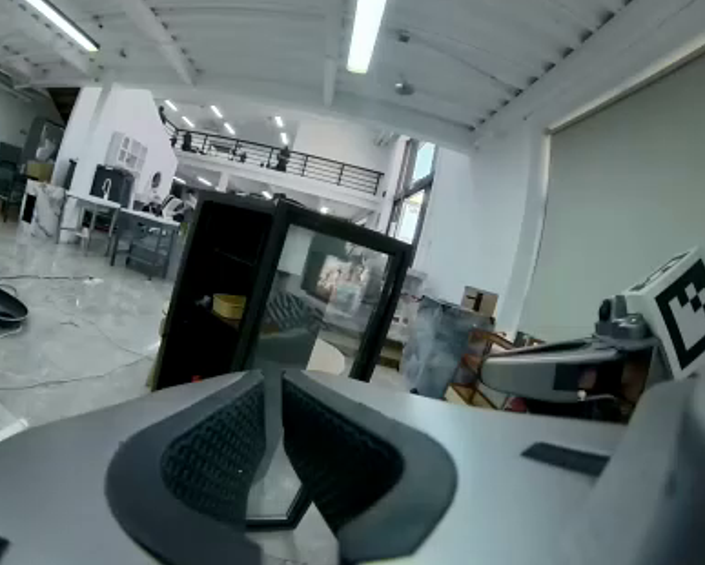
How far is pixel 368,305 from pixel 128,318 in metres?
2.03
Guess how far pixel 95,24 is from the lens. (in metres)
1.36
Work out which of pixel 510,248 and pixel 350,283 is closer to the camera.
pixel 350,283
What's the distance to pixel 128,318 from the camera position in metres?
1.71
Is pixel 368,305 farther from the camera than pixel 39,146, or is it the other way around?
pixel 39,146
